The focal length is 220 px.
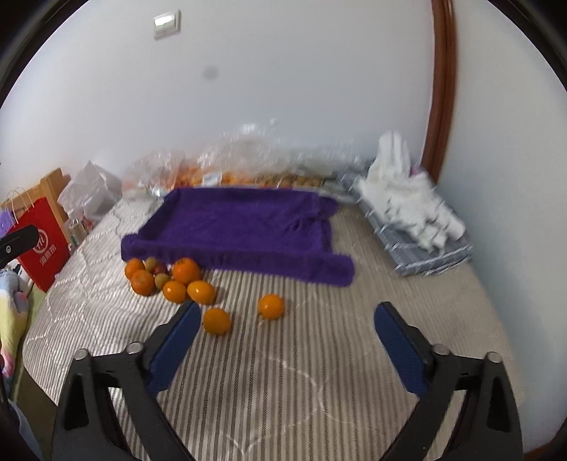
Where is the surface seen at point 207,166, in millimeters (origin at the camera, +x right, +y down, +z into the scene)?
(-210, -196, 522)

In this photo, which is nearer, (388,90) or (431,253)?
(431,253)

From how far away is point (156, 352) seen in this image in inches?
2.52

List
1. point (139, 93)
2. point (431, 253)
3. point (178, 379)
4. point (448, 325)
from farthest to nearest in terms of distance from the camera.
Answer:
point (139, 93), point (431, 253), point (448, 325), point (178, 379)

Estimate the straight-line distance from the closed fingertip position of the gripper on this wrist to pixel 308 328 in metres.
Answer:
0.148

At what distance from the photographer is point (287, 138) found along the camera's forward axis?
48.9 centimetres

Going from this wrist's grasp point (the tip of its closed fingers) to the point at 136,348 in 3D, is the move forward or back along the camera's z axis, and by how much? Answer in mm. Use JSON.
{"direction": "back", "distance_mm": 66}

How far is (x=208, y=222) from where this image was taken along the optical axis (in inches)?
16.44

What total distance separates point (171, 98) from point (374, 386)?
0.769 metres

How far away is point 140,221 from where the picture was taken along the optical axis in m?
0.430

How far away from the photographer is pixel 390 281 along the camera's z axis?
1.033 ft

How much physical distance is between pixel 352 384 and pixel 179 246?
1.008 feet

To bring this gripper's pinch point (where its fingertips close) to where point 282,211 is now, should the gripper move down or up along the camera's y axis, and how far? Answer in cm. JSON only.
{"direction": "up", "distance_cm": 9.8}

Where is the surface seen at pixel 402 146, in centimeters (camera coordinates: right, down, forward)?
(24.2, -19.9, 38.2)

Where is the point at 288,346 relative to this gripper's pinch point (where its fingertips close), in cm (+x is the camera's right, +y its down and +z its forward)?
(0.1, 8.7, 10.7)

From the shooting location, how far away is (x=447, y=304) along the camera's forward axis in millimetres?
274

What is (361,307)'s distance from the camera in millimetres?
280

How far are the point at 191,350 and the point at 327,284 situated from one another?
0.685ft

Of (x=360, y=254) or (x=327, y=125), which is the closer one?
(x=360, y=254)

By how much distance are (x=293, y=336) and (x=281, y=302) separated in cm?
4.5

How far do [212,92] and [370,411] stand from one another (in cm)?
72.2

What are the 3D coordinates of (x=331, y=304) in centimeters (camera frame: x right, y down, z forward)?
(6.0, 8.6, 28.5)

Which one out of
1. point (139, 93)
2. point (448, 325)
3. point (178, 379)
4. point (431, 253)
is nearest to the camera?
point (178, 379)

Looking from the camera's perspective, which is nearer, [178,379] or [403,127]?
[178,379]

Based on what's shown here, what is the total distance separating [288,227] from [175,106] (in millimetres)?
495

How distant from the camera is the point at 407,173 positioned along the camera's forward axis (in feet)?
1.219

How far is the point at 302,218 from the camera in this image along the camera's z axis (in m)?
0.414
